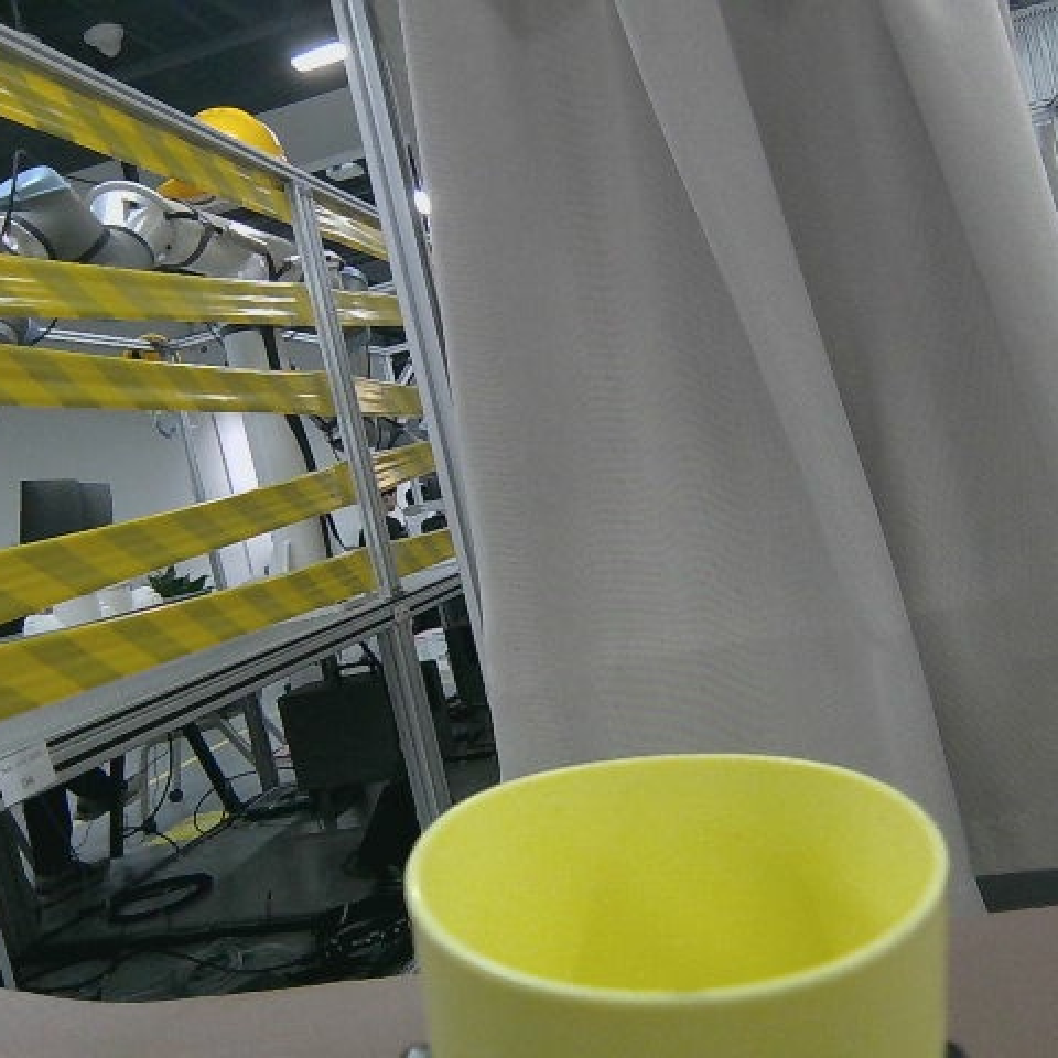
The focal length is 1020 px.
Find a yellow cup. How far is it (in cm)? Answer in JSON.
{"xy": [713, 904], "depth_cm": 16.9}
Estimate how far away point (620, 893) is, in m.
0.169
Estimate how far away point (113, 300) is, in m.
1.530
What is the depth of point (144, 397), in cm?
156.6
